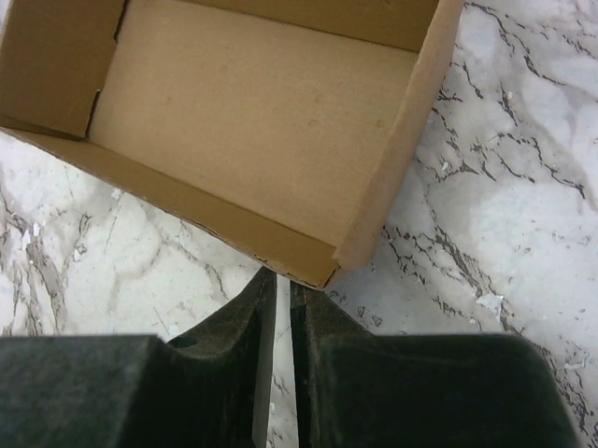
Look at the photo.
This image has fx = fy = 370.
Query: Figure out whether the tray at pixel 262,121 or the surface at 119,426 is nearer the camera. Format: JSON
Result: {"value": "surface at 119,426"}
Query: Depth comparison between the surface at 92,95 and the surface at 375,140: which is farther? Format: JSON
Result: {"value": "surface at 92,95"}
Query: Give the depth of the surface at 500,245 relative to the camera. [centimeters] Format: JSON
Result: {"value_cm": 14.0}
